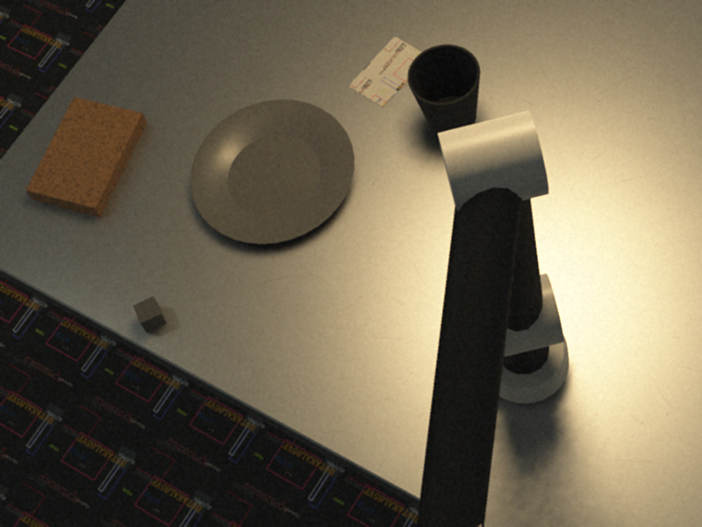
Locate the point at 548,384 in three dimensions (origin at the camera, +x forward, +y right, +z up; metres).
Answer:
(1.465, 0.200, -0.122)

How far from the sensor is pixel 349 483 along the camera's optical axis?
2370 mm

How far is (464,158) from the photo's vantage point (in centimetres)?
113.5

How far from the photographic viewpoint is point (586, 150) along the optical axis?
63.80 inches

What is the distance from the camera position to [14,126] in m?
2.827

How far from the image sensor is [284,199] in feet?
5.424

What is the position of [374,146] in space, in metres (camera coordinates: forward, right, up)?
(1.671, 0.027, 0.135)

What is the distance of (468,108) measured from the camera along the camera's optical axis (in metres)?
1.608

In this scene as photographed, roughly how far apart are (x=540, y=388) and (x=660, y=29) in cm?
48.0

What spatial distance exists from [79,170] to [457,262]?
69.3 cm

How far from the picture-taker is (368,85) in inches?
67.34

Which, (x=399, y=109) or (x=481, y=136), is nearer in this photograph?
(x=481, y=136)

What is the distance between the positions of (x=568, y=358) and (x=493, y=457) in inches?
4.95

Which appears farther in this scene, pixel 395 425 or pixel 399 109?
pixel 399 109

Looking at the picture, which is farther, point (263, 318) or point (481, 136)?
point (263, 318)

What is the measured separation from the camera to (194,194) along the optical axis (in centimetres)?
166.4

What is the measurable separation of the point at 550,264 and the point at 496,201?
1.439ft

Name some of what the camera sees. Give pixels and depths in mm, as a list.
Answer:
- box (87,156): 1705 mm
- cup (445,84): 1665 mm
